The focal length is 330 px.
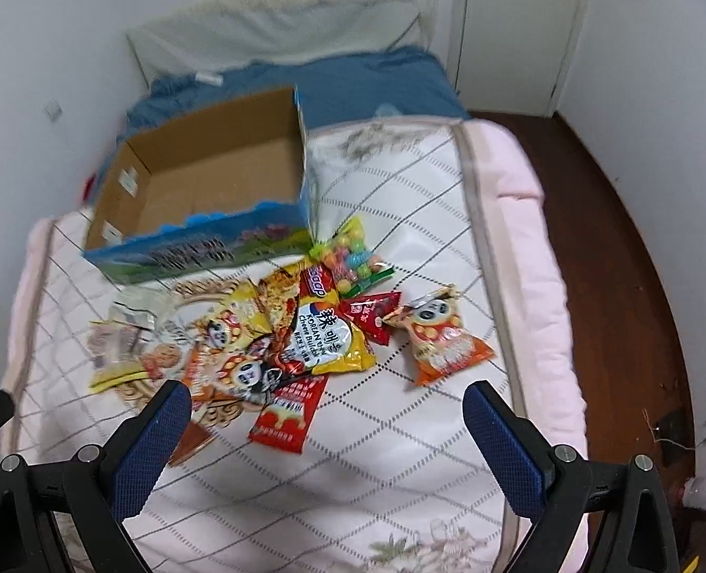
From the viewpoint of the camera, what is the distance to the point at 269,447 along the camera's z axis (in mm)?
295

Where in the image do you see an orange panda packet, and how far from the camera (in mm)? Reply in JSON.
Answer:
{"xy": [441, 343], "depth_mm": 312}

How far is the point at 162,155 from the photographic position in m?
0.432

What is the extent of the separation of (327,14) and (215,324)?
1.460 m

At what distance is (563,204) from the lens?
1416mm

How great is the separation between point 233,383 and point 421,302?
8.77 inches

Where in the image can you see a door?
(520, 15)

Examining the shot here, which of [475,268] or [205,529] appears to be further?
[475,268]

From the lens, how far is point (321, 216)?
43.0cm

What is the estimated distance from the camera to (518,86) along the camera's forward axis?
1.550 meters

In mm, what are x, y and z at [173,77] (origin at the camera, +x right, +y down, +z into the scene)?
(-855, -1034, 1189)

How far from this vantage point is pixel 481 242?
0.350 m

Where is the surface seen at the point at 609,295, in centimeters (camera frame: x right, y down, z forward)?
(120.9, 4.2, 118.5)

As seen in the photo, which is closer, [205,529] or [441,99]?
[205,529]

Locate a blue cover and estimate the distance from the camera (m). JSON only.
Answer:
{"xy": [356, 84], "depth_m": 1.134}

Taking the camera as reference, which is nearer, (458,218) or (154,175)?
(458,218)

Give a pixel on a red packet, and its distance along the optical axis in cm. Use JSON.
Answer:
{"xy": [287, 414], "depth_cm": 31.7}

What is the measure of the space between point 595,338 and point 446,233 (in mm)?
1238

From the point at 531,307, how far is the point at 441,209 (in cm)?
15.4

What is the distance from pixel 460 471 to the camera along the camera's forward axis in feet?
0.871

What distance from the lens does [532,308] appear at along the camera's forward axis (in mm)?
338
